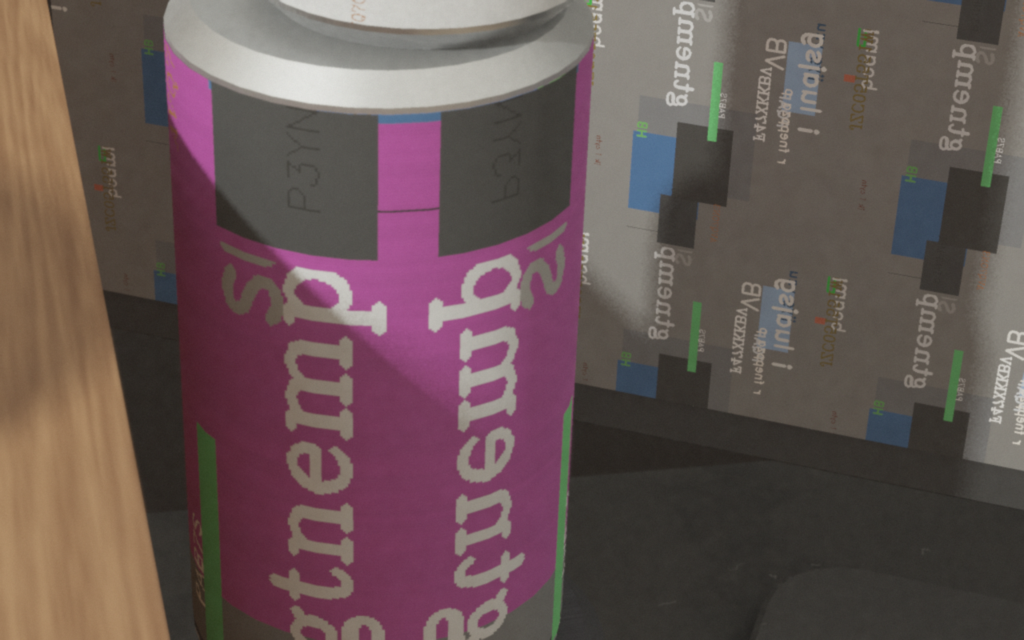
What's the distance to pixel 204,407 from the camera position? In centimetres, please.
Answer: 35.6
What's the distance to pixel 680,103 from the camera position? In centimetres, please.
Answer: 49.2
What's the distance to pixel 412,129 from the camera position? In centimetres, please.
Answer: 31.6
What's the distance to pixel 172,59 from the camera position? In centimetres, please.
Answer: 33.2
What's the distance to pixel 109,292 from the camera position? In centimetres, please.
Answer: 56.8
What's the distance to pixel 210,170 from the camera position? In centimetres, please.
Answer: 33.0
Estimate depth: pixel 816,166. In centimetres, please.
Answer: 49.0
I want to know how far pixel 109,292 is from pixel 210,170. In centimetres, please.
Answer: 24.5
